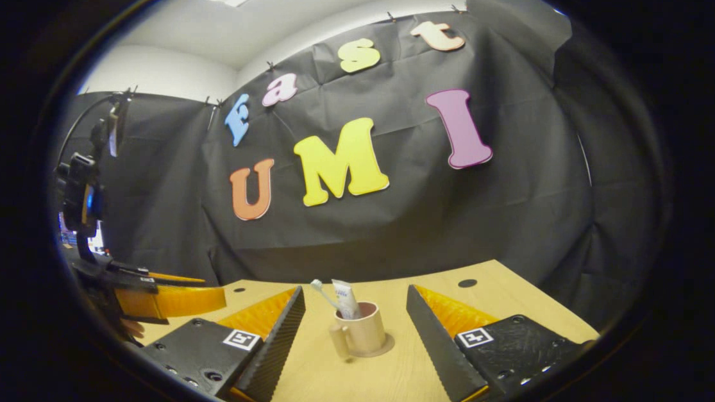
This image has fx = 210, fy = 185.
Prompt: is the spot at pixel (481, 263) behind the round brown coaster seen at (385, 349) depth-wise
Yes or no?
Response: Yes.

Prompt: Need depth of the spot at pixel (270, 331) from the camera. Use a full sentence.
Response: Relative to the camera, the spot at pixel (270, 331) sits at a depth of 8 centimetres.

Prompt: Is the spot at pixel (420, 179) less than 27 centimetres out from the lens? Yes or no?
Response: No.

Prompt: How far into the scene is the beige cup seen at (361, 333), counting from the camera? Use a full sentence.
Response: The beige cup seen at (361, 333) is at a depth of 26 centimetres.

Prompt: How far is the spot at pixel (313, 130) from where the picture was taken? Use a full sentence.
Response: The spot at pixel (313, 130) sits 83 centimetres from the camera.

